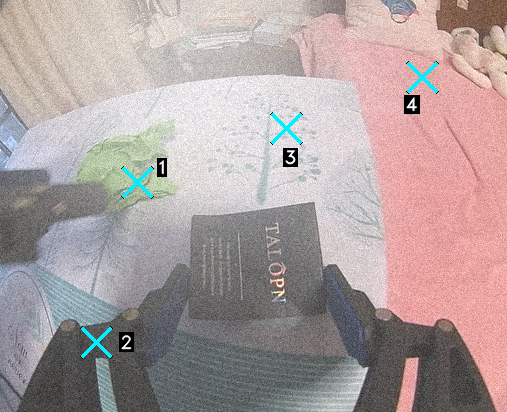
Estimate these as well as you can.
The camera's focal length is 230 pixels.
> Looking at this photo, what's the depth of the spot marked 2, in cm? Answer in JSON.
{"estimate_cm": 6.2}
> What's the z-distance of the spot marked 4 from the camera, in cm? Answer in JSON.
{"estimate_cm": 43.4}
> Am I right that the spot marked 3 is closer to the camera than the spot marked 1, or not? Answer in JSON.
{"estimate": false}
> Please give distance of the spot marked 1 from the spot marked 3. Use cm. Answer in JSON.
{"estimate_cm": 12.7}
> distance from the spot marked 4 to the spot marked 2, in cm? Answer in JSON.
{"estimate_cm": 75.5}
